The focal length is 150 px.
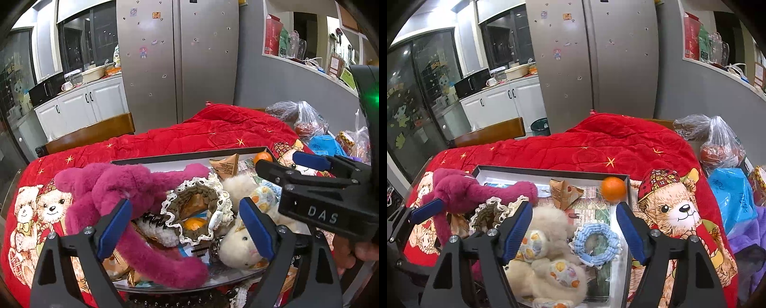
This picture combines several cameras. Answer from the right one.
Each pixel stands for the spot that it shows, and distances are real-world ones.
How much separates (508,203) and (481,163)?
0.812ft

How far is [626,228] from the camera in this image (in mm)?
92

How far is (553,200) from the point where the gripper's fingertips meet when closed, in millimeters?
109

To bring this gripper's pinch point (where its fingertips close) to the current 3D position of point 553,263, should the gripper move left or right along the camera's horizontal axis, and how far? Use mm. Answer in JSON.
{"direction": "left", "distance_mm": 20}

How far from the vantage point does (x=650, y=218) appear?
19.2 centimetres

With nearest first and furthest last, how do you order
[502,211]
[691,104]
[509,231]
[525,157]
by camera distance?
[509,231], [502,211], [525,157], [691,104]

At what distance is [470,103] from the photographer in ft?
4.701

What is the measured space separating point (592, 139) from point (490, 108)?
1697 millimetres

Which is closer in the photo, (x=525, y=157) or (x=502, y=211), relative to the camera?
(x=502, y=211)

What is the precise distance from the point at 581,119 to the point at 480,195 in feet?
3.507

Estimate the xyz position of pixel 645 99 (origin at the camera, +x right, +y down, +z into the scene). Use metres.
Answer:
(0.553, -0.492, 0.942)

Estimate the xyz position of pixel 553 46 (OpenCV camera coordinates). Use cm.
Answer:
(-13.4, -79.5, 73.8)

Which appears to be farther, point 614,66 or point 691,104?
point 614,66

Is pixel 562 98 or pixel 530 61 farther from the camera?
pixel 530 61

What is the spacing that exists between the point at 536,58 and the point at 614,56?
0.542 m

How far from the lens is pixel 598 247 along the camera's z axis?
160 mm

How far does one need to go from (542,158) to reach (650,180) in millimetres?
226

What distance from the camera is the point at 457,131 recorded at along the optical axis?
1595mm

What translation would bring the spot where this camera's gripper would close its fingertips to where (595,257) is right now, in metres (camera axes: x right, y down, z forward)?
(0.025, 0.077, 0.020)

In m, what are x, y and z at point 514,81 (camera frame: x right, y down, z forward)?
(-0.637, -0.890, 1.299)

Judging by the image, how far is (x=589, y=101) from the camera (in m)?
1.024

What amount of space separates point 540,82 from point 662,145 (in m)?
0.968

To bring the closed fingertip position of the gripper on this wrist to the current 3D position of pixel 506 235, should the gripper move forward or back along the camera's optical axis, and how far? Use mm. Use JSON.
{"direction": "back", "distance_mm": 58}

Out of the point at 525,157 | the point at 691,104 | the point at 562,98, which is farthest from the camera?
the point at 562,98

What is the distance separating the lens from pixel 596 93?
3.213ft

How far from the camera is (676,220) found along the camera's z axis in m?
0.164

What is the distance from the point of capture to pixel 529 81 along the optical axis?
1297mm
